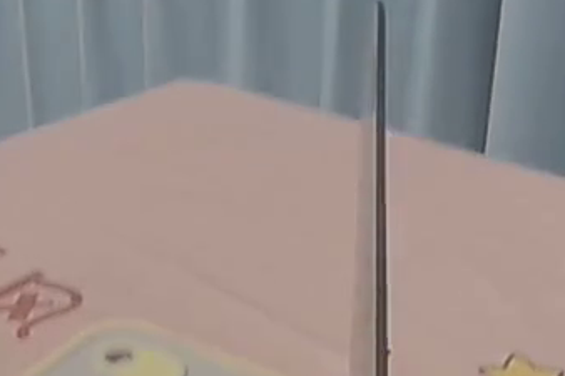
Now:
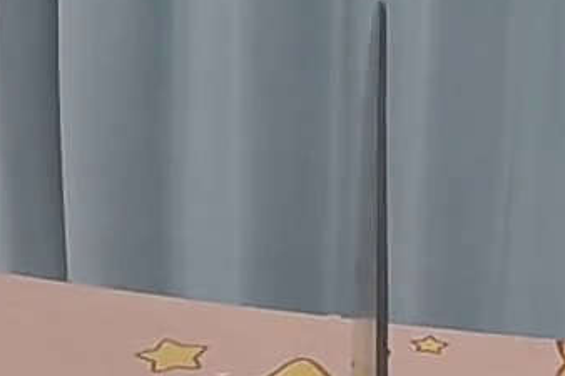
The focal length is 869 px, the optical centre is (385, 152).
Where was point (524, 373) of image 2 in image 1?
out of view
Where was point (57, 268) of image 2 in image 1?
[471, 154]
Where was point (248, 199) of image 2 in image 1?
out of view
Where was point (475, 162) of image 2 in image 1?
out of view
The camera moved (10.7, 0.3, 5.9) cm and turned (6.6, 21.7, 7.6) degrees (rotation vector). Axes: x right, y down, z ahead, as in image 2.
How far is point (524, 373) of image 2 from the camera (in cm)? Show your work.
Same point in image 1: out of view, so can't triangulate
Depth ≈ 44.5 cm
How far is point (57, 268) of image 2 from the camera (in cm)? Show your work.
Same point in image 1: (471, 154)
Lens distortion: too large to triangulate
Depth ≈ 110.4 cm
